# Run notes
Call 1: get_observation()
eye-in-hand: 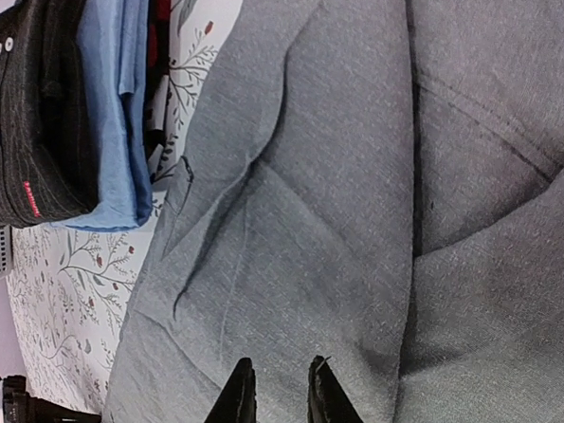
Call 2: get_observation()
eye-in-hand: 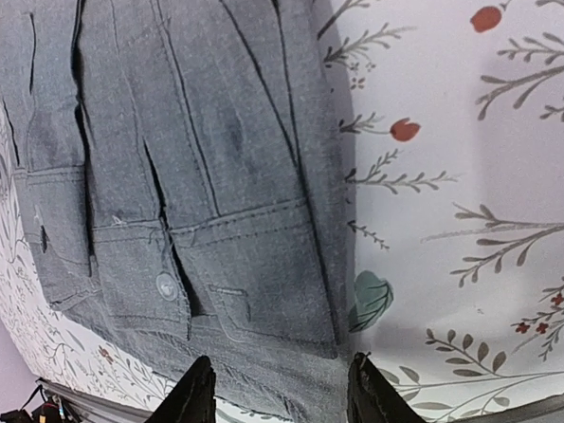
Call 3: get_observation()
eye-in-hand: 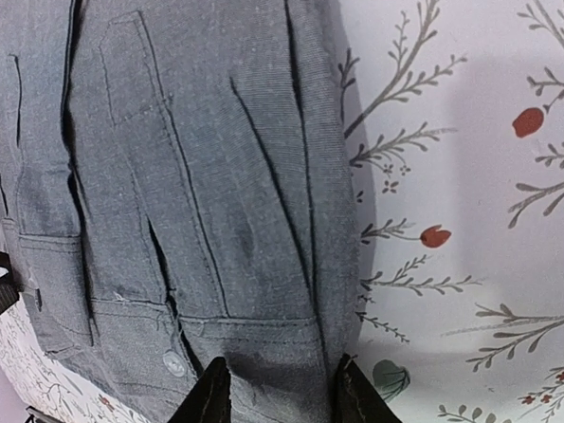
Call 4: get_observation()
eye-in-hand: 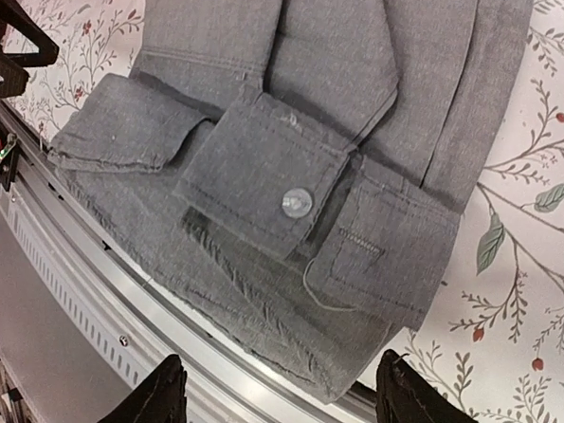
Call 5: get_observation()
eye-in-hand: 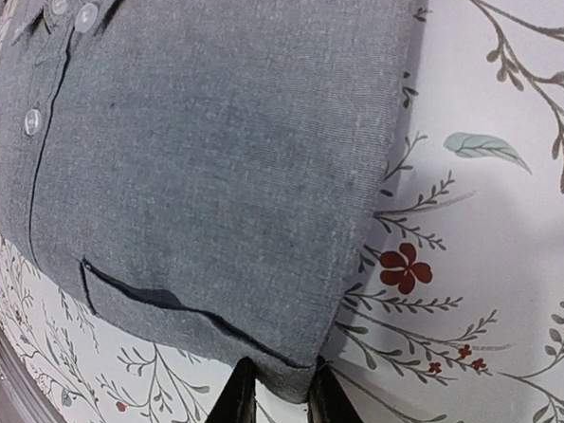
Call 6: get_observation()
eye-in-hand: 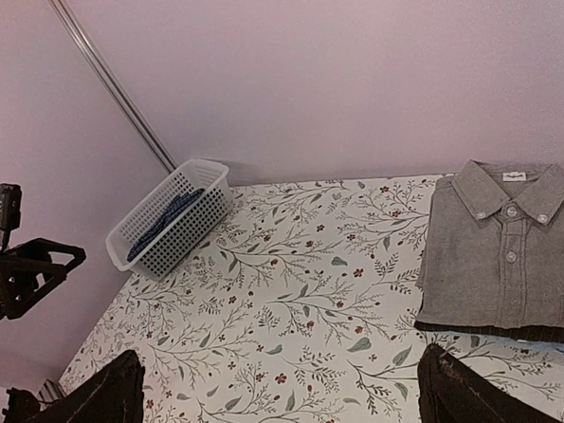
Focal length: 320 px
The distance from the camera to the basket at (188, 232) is 0.72 m.
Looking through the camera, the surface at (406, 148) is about 0.58 m away.
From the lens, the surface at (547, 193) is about 0.29 m away.
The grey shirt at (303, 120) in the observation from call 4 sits 0.13 m from the camera.
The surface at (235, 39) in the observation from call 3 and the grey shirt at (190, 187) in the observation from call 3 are 0.04 m apart.
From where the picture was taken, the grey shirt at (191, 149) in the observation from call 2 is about 0.10 m away.
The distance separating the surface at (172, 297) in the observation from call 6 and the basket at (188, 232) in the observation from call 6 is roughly 0.15 m.
